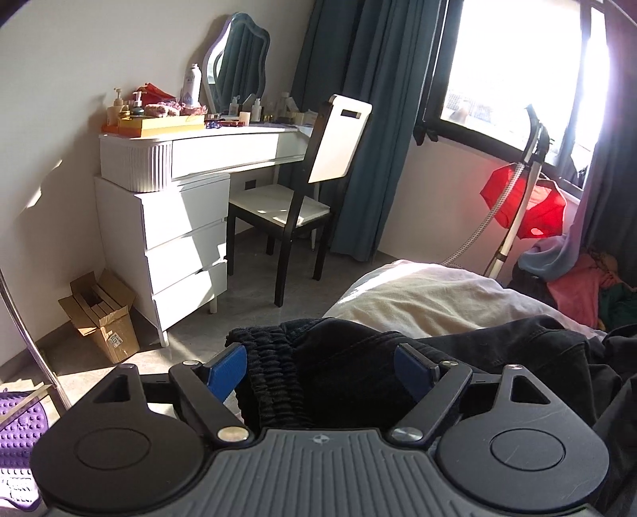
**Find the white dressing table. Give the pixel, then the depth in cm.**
[186, 158], 76.6cm

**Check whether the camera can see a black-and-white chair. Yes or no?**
yes

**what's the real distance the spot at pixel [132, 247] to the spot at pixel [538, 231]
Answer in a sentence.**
The direct distance between the spot at pixel [132, 247] and the spot at pixel [538, 231] works out to 162.6cm.

